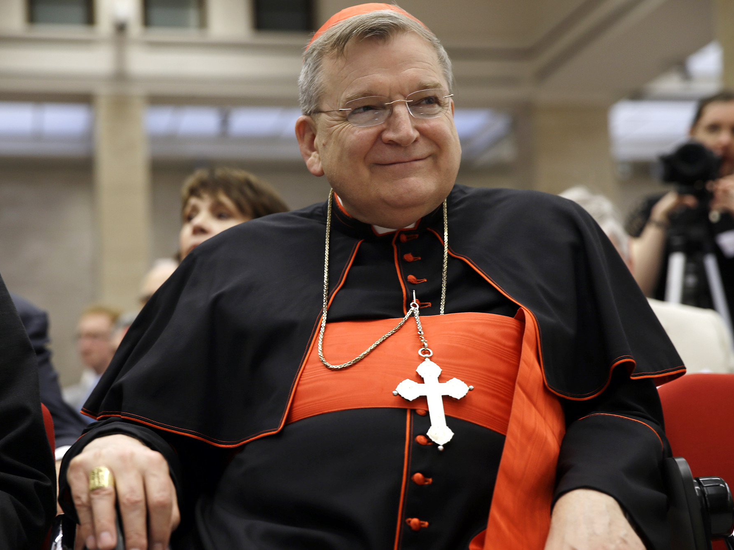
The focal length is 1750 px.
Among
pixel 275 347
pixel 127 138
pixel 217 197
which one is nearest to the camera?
pixel 275 347

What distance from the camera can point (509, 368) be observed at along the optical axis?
3472 mm

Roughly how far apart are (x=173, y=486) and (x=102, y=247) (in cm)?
1856

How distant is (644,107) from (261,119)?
252 inches

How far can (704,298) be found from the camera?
6691 millimetres

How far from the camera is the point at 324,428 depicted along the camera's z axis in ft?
11.1

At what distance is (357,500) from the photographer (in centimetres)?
324

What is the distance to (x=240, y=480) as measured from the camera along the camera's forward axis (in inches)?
136

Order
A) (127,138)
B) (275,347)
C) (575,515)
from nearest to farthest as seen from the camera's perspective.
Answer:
(575,515), (275,347), (127,138)

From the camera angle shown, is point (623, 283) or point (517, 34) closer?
point (623, 283)

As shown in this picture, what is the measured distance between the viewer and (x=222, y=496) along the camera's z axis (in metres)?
3.51

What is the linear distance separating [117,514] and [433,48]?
4.56 feet

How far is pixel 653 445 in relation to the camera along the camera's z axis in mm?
3178

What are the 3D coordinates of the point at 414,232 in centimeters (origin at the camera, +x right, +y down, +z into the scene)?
(11, -10, 401)

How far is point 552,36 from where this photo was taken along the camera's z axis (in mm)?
22539

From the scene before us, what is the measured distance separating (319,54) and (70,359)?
88.9ft

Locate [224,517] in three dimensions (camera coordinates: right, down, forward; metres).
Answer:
(-0.28, 0.47, 3.38)

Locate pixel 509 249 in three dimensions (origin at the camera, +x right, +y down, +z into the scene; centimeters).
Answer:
(31, -6, 383)

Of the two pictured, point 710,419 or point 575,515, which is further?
point 710,419

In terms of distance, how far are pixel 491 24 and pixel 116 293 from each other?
6.21 m

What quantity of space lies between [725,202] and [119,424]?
12.1ft

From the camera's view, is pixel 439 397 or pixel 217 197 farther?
pixel 217 197

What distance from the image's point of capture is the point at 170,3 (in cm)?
2290
